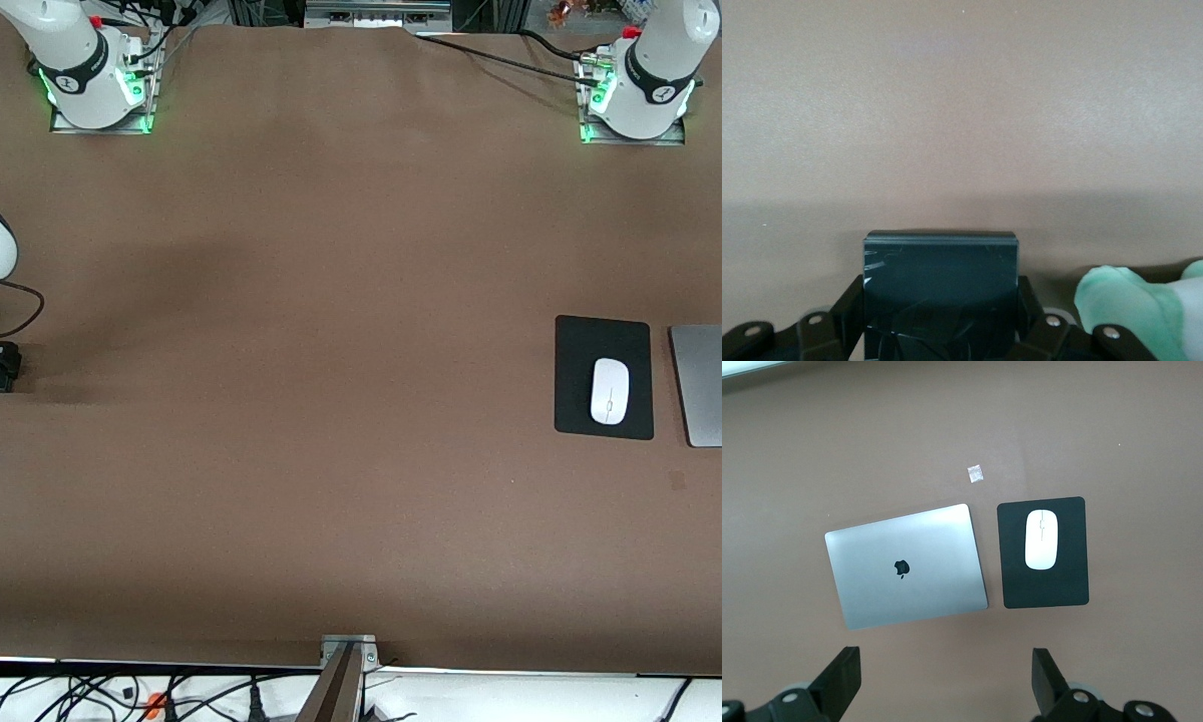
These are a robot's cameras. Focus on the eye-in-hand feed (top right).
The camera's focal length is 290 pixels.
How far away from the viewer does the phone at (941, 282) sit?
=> 0.138 metres
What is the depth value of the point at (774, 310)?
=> 0.170 metres
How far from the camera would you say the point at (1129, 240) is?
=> 0.173 metres
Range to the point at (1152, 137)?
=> 0.170 metres
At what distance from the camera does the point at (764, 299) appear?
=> 0.169 metres
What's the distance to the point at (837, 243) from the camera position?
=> 0.168 metres
